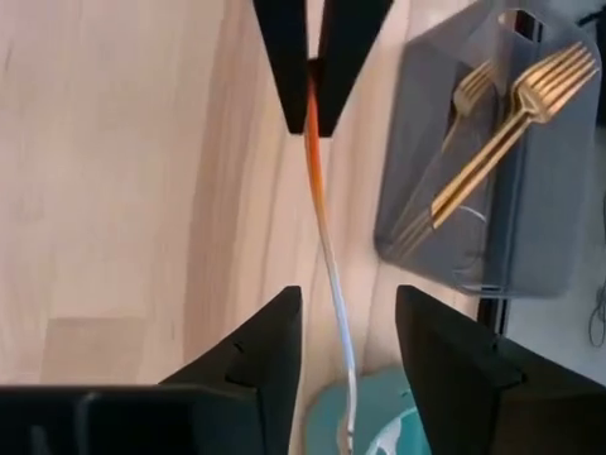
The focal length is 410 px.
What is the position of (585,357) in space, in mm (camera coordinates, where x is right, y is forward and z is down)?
(1562, 2195, 717)

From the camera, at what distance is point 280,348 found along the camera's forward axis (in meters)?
0.071

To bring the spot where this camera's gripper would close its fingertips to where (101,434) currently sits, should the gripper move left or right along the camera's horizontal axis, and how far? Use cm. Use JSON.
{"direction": "left", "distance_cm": 3.2}

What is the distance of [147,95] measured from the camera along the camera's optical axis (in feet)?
0.733

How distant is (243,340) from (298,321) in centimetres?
1.7

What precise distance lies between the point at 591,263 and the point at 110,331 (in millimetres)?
2553

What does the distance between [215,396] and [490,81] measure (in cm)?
37.6

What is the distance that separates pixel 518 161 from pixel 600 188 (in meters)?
2.276

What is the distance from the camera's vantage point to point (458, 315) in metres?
0.086

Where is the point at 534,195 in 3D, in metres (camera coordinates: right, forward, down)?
(0.202, 0.350, -0.028)

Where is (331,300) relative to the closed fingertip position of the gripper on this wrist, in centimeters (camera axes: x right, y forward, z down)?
(0.6, 18.4, 3.3)

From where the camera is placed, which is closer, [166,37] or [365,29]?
[365,29]

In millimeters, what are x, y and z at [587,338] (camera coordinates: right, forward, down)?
(1576, 2195, 612)

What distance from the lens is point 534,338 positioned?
1.935 metres

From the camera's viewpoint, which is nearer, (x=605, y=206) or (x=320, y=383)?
(x=320, y=383)

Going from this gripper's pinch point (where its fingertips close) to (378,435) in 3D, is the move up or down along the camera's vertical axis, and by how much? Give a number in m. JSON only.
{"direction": "down", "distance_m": 0.095}

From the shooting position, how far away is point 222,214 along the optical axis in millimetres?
249

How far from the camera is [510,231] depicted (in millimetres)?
361

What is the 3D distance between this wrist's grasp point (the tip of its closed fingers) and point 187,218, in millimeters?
154

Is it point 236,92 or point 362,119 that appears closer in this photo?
point 236,92

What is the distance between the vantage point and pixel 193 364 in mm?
65

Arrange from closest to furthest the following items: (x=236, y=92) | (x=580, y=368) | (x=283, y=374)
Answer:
(x=283, y=374), (x=236, y=92), (x=580, y=368)

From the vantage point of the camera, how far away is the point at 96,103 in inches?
8.33

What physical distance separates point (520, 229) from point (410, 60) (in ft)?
0.585

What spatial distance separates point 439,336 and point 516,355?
0.048 feet

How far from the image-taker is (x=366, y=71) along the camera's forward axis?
296 millimetres

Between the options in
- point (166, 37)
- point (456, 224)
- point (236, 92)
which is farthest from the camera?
point (456, 224)
